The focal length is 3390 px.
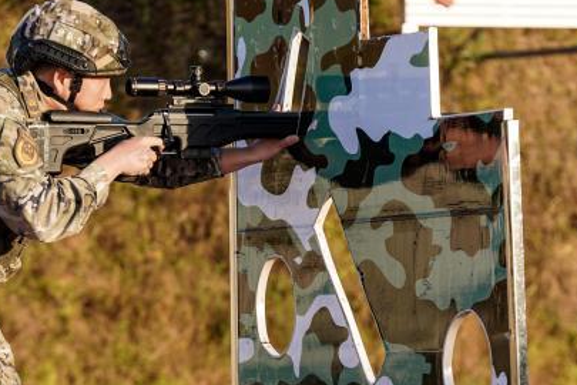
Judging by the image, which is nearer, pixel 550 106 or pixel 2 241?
pixel 2 241

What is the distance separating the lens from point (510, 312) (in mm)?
12215

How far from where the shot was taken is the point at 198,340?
24.4 m

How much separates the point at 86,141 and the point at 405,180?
4.22ft

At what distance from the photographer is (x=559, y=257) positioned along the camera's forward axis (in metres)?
26.2

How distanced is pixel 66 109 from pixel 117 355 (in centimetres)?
1111

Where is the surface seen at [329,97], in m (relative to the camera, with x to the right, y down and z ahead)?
(0.17, -0.39, 13.81)

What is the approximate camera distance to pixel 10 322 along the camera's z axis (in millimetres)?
23549

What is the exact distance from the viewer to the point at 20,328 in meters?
23.6

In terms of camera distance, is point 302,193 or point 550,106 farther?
point 550,106

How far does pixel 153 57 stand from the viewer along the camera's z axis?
2541cm

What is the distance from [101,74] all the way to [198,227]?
11990 mm

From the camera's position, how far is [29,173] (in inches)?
471

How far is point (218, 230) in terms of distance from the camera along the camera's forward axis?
81.5ft

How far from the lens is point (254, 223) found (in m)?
14.7

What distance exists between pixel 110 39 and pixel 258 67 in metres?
1.94

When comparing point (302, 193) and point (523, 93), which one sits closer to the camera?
point (302, 193)

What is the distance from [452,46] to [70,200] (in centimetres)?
1441

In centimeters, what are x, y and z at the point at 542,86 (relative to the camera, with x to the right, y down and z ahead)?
(201, -84, 2688)

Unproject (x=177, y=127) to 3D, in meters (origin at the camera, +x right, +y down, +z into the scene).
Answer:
(-0.44, -0.26, 13.34)

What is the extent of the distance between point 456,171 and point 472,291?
1.53ft
